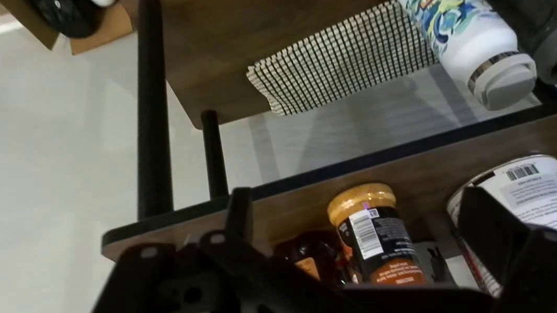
Operator: I want to know how far point (56,169) is from the camera. Round it.
Robot: Roughly 0.82 meters.
Operator: I want to know how far point (431,122) is from the camera. Round it.
Robot: Roughly 0.84 meters.
Operator: Camera distance of point (540,113)? Round it.
Robot: Roughly 0.28 meters.
Operator: I'd like the distance from the camera to point (32,312). Round it.
Robot: Roughly 0.66 meters.
Operator: Point (312,33) — depth? Round it.
Robot: Roughly 0.63 meters.
Operator: From the camera, how far is point (543,123)? Round it.
Robot: Roughly 0.29 meters.
Operator: In this picture, how far from the camera is point (405,254)? Round it.
Robot: Roughly 0.27 meters.
